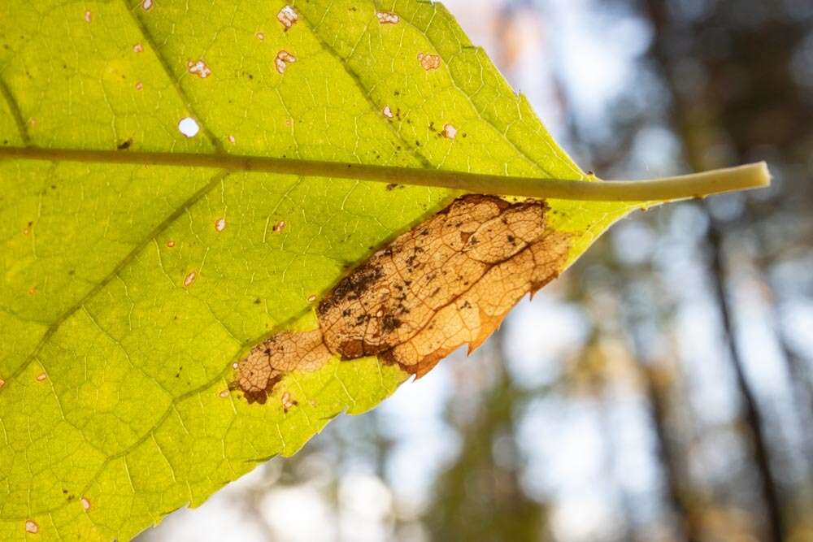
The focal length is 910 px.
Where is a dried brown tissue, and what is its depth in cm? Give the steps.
Position in the image: (421, 292)
Opposite edges: (231, 388), (570, 234)
Apparent span = √((570 − 231)² + (388 − 234)²) = 372 px
True span ≈ 3.5 cm
Distance = focal length × true span / apparent span = 910 × 3.5 / 372 = 8.6 cm
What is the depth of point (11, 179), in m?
0.076
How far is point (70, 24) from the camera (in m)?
0.074
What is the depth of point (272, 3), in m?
0.077
